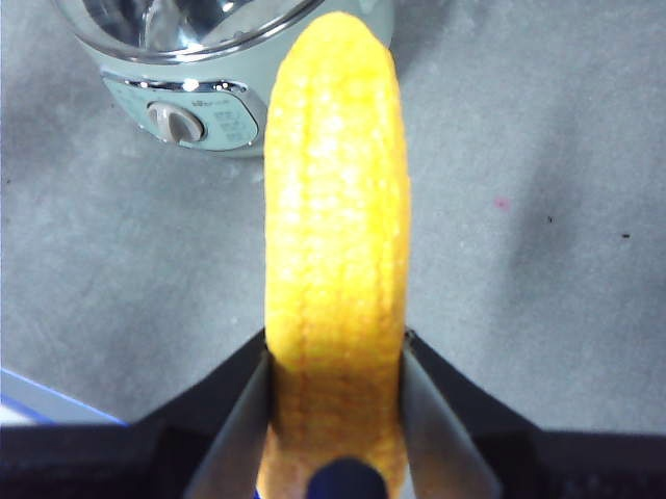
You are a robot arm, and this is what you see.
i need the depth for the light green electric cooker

29.4 centimetres

